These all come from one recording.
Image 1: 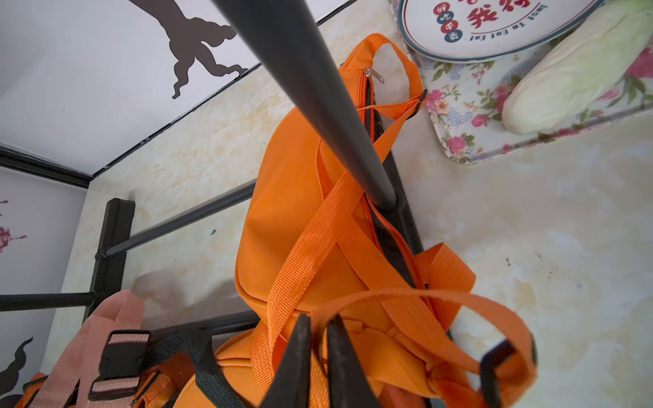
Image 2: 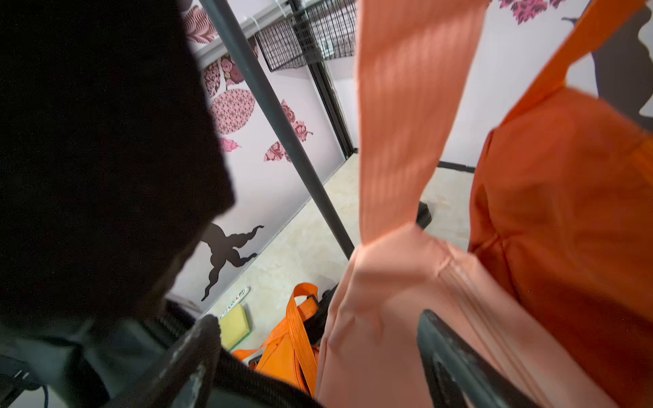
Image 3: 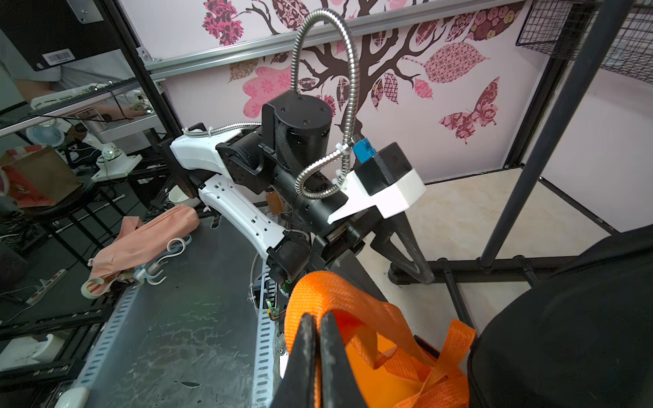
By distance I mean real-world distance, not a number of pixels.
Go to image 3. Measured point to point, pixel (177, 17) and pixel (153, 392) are 71 cm apart.
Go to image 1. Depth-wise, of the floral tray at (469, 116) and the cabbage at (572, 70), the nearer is the cabbage.
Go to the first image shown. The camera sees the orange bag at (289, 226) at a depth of 22 cm.
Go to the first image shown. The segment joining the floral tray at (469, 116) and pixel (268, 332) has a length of 29 cm.
